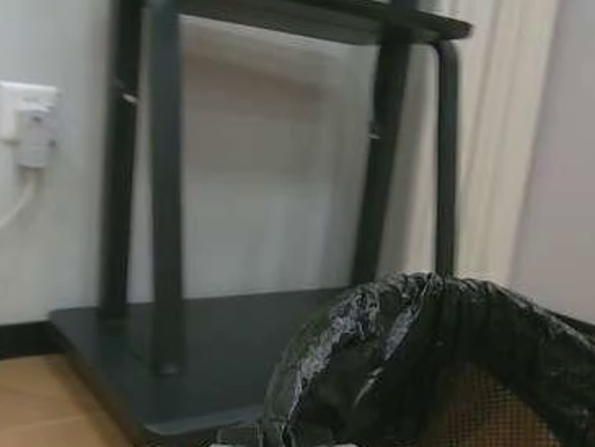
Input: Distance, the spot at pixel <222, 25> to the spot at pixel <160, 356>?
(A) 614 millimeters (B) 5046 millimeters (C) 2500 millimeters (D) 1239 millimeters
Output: (A)
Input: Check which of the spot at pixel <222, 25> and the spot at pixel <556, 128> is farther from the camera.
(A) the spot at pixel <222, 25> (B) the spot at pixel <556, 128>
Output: (B)
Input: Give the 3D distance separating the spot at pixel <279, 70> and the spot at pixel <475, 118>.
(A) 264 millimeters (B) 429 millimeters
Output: (B)
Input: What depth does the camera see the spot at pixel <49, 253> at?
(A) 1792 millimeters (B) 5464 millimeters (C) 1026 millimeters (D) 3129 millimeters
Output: (C)
